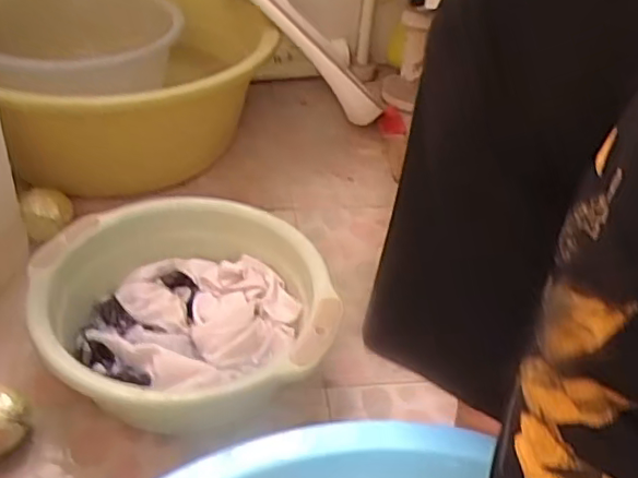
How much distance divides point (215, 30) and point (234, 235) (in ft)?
1.50

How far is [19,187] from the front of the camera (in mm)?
784

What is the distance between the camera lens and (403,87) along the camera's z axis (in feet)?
3.77

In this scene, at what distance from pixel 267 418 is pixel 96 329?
7.38 inches

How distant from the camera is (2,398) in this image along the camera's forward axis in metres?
0.56

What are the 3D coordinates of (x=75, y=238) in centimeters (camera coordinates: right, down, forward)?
(-24.3, -0.1, 66.9)

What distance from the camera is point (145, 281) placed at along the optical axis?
2.251ft

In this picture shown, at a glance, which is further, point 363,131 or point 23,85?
point 363,131

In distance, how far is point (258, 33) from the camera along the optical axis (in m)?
0.92

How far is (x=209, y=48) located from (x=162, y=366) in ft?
2.13

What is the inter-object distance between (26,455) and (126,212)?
0.25 m

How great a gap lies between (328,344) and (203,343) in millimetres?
129

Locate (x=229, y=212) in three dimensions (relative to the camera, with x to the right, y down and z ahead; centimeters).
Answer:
(-9.6, -2.9, 72.1)

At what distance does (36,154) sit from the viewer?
74.9 cm

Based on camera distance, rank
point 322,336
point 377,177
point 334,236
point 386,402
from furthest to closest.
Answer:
point 377,177 > point 334,236 > point 386,402 > point 322,336

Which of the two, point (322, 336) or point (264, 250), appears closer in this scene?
point (322, 336)

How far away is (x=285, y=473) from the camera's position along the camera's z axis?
16.06 inches

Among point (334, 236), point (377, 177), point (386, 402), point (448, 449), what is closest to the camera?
point (448, 449)

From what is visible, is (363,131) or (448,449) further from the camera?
(363,131)

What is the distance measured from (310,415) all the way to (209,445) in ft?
0.32

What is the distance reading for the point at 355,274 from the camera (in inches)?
31.08

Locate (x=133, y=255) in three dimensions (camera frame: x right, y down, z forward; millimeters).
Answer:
(-197, 18, 713)

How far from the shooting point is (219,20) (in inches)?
40.13
